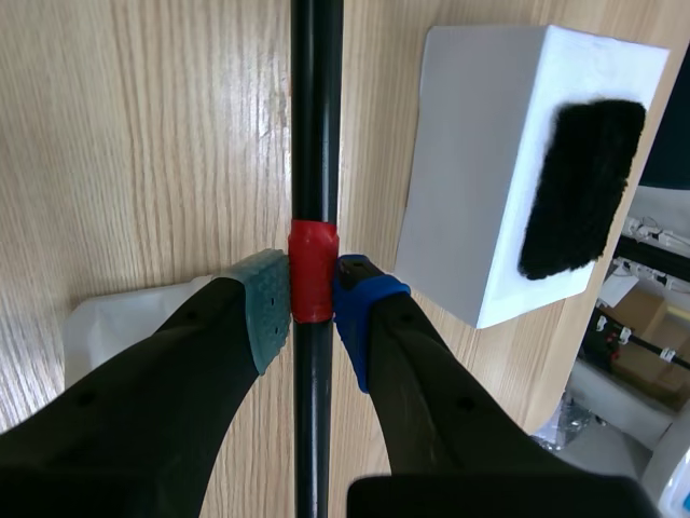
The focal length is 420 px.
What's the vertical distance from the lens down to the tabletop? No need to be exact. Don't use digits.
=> twenty centimetres
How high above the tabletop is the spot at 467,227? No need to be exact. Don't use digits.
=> six centimetres
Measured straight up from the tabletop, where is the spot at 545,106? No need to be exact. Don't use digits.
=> eight centimetres
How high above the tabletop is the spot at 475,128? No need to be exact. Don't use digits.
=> five centimetres
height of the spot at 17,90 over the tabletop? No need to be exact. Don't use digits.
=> zero centimetres
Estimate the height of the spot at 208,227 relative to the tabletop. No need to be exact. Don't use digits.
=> zero centimetres
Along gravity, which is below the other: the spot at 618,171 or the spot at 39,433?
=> the spot at 618,171
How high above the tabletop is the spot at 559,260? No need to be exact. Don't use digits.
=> nine centimetres
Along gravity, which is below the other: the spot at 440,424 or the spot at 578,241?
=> the spot at 578,241
